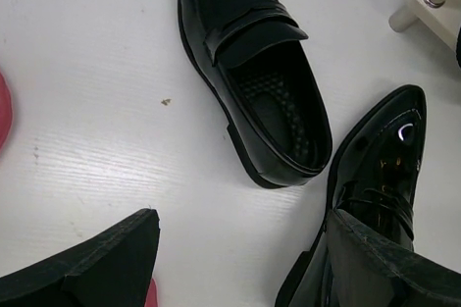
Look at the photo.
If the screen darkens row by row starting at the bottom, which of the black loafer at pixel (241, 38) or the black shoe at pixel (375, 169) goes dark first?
the black shoe
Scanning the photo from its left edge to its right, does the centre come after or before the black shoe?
before
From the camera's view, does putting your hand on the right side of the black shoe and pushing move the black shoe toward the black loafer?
yes
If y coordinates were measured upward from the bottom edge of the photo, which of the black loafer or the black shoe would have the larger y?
the black loafer
